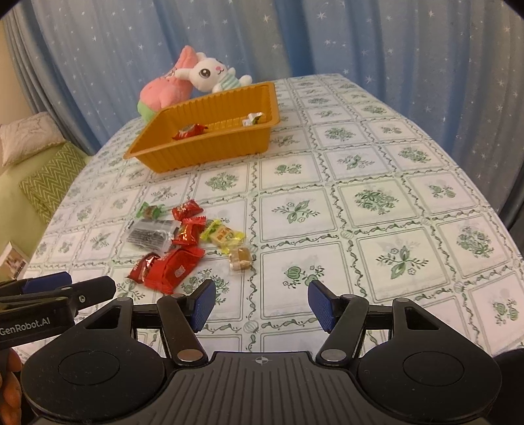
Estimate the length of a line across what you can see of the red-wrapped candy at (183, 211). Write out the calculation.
True size ≈ 3.8 cm
Endpoints: (173, 216), (198, 204)
Size in pixels = √((198 - 173)² + (216 - 204)²) = 28 px
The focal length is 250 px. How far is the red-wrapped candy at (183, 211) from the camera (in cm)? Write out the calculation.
Distance = focal length × true size / size in pixels = 250 × 3.8 / 28 = 33.9 cm
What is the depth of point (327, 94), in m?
0.535
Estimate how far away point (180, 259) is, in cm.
24.9
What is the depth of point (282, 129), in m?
0.437
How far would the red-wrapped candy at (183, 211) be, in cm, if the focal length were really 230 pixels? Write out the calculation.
Distance = focal length × true size / size in pixels = 230 × 3.8 / 28 = 31.2 cm
